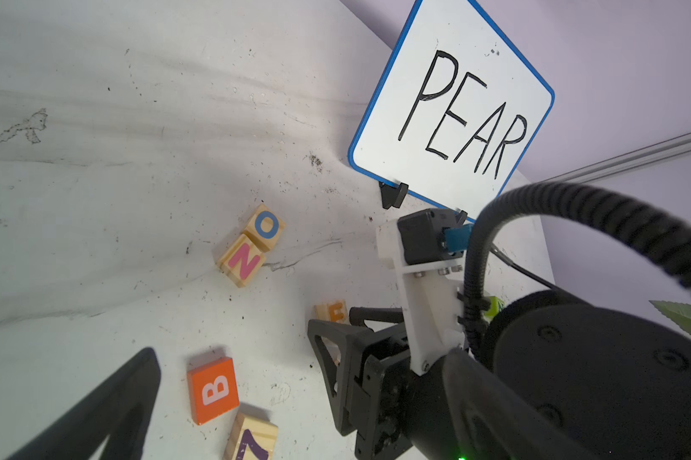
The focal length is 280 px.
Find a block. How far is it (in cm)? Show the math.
Location: (212, 380)
Endpoints: (189, 395), (236, 387)
Apparent size = sqrt((236 - 189)^2 + (395 - 387)^2) = 48 px
Physical size: about 3.1 cm
Distance = focal length * physical size / apparent size = 280 * 3.1 / 48 = 18.1 cm
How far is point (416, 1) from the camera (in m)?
0.293
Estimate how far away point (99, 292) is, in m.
0.186
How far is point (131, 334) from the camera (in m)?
0.190
